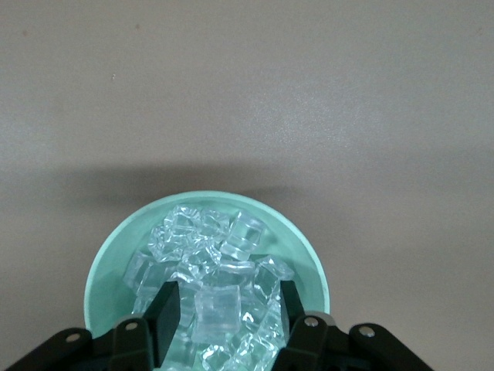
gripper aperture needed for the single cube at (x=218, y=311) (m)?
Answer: Approx. 0.029 metres.
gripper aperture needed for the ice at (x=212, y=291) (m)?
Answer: Approx. 0.029 metres.
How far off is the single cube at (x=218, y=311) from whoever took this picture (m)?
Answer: Approx. 0.194 metres.
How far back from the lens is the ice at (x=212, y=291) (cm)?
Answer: Approx. 19.4 centimetres.
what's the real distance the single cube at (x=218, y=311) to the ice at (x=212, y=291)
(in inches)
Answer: Approx. 0.6 inches.
